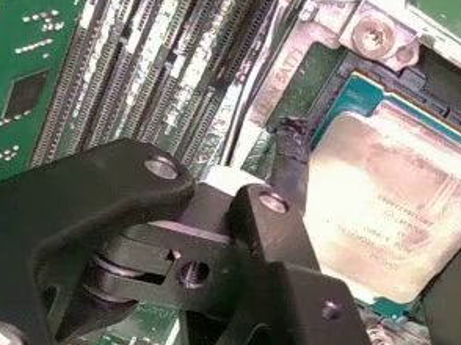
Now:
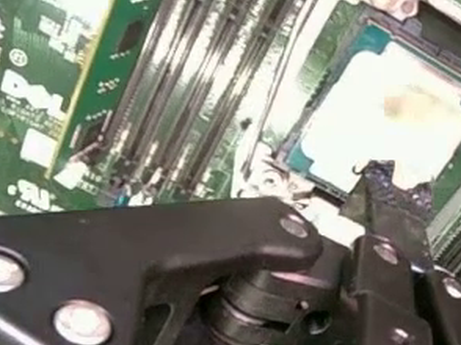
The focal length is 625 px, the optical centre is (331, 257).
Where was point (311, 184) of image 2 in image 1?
hidden
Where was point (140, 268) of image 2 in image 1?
on the gripper
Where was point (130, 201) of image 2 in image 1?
hidden
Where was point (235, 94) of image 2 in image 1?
hidden
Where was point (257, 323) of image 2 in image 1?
moved
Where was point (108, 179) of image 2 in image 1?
hidden
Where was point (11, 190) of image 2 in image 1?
out of view
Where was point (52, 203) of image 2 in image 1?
out of view
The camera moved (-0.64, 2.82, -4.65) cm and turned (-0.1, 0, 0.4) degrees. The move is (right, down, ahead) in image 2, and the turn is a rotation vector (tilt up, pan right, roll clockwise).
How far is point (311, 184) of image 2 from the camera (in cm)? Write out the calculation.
Same point in image 1: hidden, so can't triangulate
Depth by eye ≈ 21.0 cm
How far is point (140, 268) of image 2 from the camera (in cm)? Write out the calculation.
Same point in image 1: it moves with the camera, so can't triangulate
Depth by eye ≈ 8.3 cm
